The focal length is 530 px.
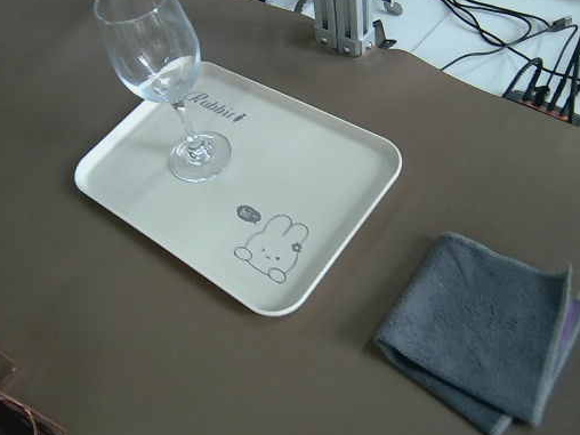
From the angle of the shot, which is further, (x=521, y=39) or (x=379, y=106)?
(x=521, y=39)

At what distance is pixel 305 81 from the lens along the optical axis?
61.7 cm

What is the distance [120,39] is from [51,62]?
0.36 meters

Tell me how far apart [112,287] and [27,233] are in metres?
0.13

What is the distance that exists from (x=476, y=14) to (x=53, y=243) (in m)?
0.67

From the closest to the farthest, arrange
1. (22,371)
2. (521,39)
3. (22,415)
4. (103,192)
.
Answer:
(22,415) → (22,371) → (103,192) → (521,39)

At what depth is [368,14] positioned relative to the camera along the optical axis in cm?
58.9

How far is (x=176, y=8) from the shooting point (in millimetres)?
419

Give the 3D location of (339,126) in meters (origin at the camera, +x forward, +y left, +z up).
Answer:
(0.568, -0.053, 0.098)

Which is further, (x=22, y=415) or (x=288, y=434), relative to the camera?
(x=288, y=434)

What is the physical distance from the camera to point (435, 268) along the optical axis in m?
0.46

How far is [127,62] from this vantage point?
17.01 inches

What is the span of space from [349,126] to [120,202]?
0.845 ft

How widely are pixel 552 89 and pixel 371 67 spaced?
0.24 metres

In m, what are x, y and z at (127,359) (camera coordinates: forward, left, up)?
(0.462, 0.144, -0.126)

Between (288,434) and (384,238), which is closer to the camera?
(288,434)

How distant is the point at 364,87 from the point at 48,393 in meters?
0.45

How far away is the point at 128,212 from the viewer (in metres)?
0.55

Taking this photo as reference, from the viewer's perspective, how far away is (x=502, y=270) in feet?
1.49

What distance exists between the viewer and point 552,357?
40.7 cm

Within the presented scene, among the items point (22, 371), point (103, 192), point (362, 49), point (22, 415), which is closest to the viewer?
point (22, 415)

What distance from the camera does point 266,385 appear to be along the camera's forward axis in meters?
0.43

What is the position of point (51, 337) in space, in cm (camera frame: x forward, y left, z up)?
(48.3, 22.3, -11.2)
